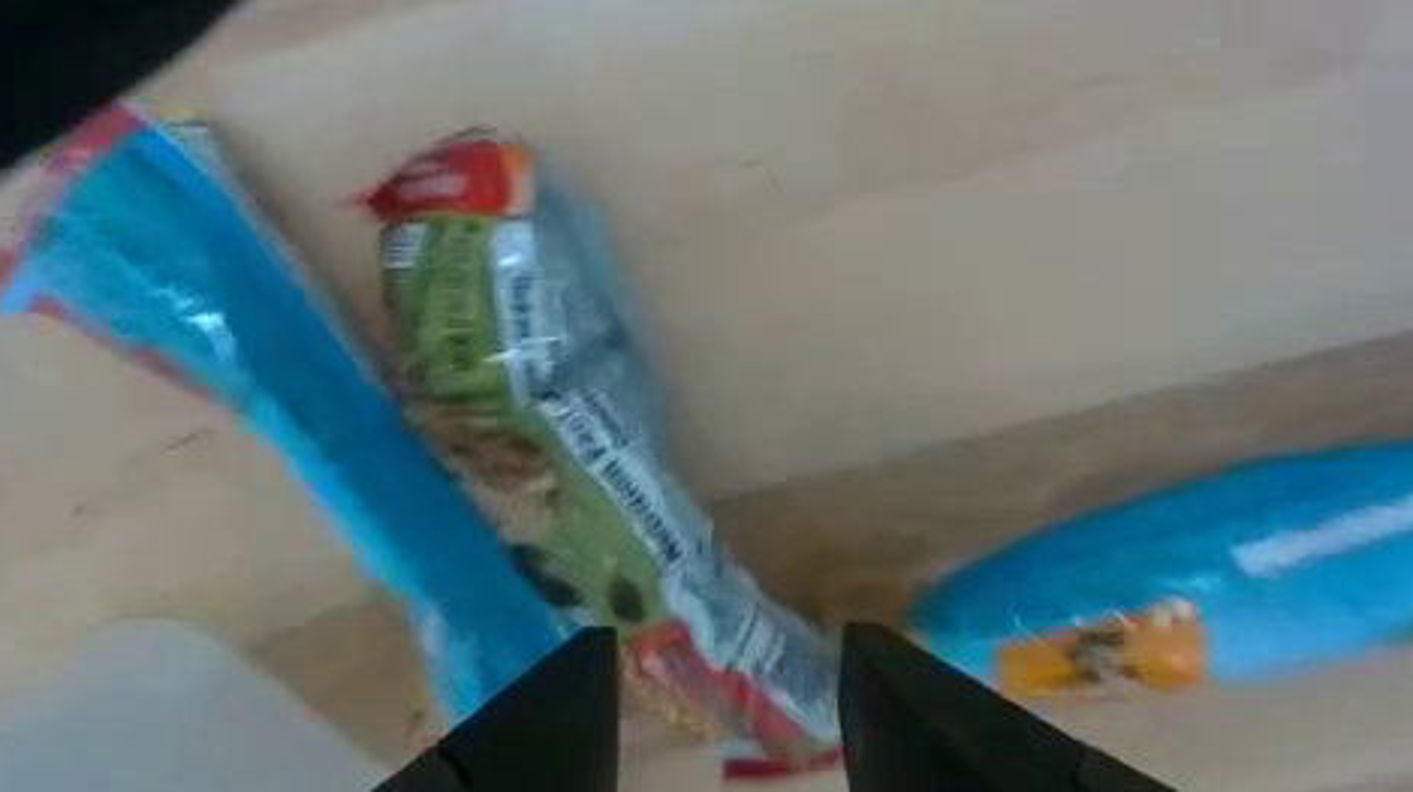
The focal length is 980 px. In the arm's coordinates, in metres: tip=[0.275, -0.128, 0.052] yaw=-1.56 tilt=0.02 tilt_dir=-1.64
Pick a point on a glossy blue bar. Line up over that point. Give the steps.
Glossy blue bar: at (266, 405)
Spot straight below the gripper: (707, 524)
Error right in the image: about -0.066 m
Error up in the image: about 0.020 m
Image right, in the arm's axes = (cos(yaw), sin(yaw)) = (cos(-1.56), sin(-1.56)) = (0.011, -1.000)
Image up, in the arm's axes = (-sin(yaw), cos(yaw)) = (1.000, 0.011)
Move = error right * image right + error up * image up = -0.066 * (0.011, -1.000) + 0.020 * (1.000, 0.011) = (0.019, 0.066) m
Goal = tip + move = (0.275, -0.128) + (0.019, 0.066) = (0.294, -0.062) m
Distance to move = sqrt(0.019^2 + 0.066^2) = 0.069 m
Already lined up (within 0.02 m)? 0.069 >= 0.02, so no
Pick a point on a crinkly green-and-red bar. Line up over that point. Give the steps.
Crinkly green-and-red bar: at (567, 468)
Spot straight below the gripper: (707, 524)
Error right in the image: about -0.022 m
Error up in the image: about 0.009 m
Image right, in the arm's axes = (cos(yaw), sin(yaw)) = (cos(-1.56), sin(-1.56)) = (0.011, -1.000)
Image up, in the arm's axes = (-sin(yaw), cos(yaw)) = (1.000, 0.011)
Move = error right * image right + error up * image up = -0.022 * (0.011, -1.000) + 0.009 * (1.000, 0.011) = (0.009, 0.022) m
Goal = tip + move = (0.275, -0.128) + (0.009, 0.022) = (0.284, -0.106) m
Distance to move = sqrt(0.009^2 + 0.022^2) = 0.024 m
Already lined up (within 0.02 m)? 0.024 >= 0.02, so no
